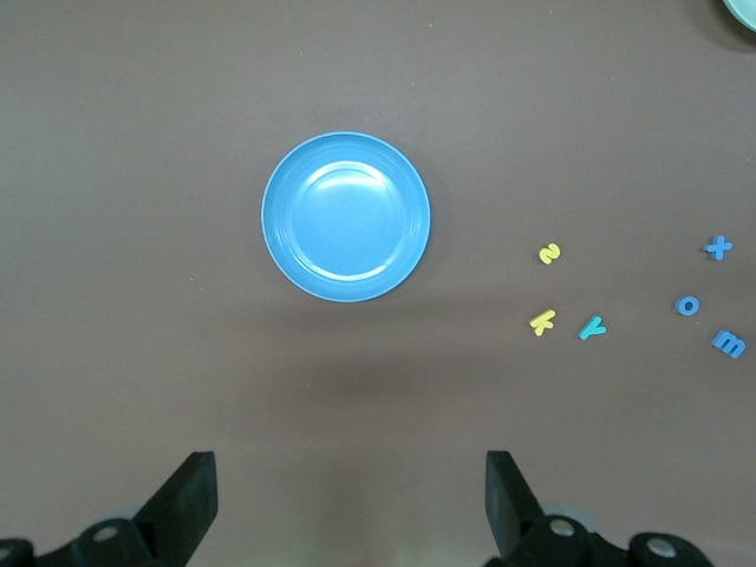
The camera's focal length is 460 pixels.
> How far in front of the end effector tip, along its axis, is the blue plate at (345,201) (mm)?
Close to 399 millimetres.
> Robot, how far up or down in your own frame do you need to shift to line up with the blue plate at (345,201) (mm)?
Go 133 millimetres up.
> How far sideways must you move the gripper to be aligned with the blue plate at (345,201) (mm)?
That's 34 millimetres to the left.
